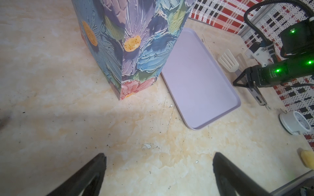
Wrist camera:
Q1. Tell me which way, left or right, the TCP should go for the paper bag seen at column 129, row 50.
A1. left

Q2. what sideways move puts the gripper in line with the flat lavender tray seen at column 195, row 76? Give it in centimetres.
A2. 13.3 to the right

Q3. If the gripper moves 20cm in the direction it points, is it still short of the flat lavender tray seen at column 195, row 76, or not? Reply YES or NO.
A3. YES.

